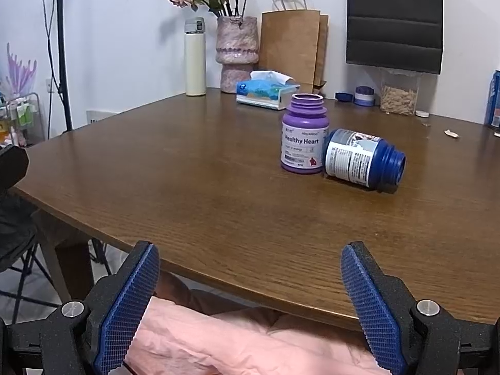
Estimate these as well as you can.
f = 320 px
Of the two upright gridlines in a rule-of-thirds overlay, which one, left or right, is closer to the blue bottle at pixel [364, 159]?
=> right
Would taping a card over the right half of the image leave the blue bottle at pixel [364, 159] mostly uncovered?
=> no
